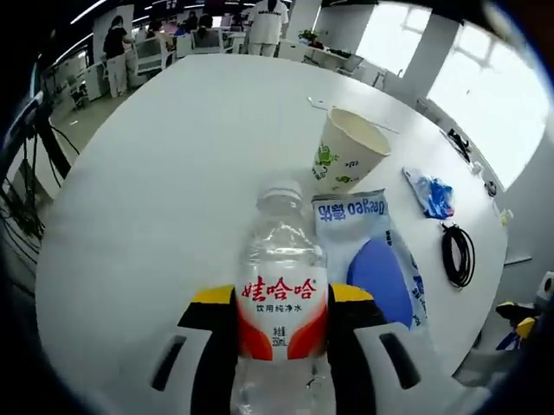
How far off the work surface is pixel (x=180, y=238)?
Roughly 0.0 cm
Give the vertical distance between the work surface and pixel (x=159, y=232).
Roughly 0.0 cm
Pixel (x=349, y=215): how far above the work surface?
Roughly 1.8 cm
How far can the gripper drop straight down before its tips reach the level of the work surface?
Roughly 1.9 cm
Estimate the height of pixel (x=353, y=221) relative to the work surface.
Roughly 1.6 cm
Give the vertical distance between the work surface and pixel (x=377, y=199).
Roughly 2.2 cm
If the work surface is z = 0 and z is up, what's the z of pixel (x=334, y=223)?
Roughly 1.6 cm
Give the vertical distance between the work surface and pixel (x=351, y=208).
Roughly 2.1 cm
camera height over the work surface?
Roughly 14.7 cm
